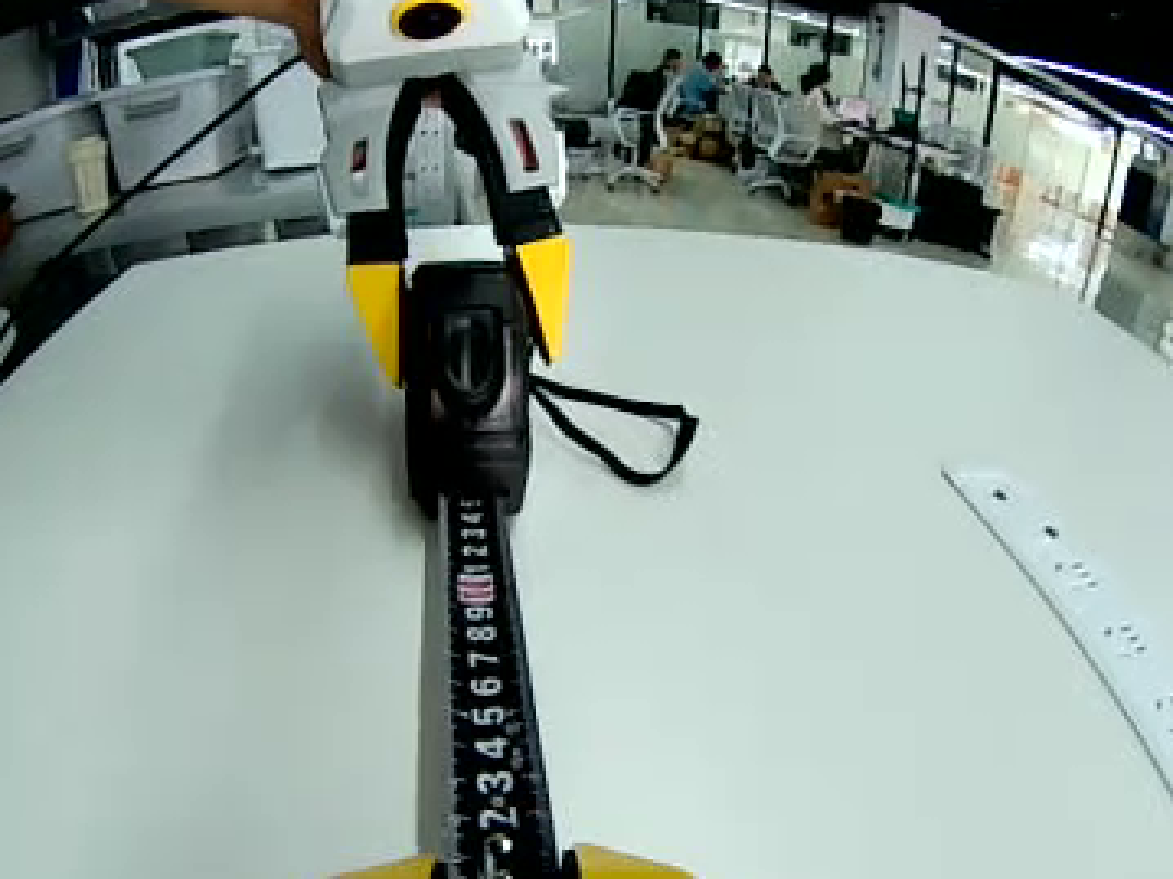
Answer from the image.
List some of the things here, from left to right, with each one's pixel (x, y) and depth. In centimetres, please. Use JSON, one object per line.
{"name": "white plastic storage bin", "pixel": [145, 125], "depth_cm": 108.2}
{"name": "white plastic storage bin", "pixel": [292, 135], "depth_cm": 111.5}
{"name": "white office chair", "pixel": [628, 132], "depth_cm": 423.8}
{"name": "white office chair", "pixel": [762, 116], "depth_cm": 423.1}
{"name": "white office chair", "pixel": [785, 132], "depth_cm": 406.9}

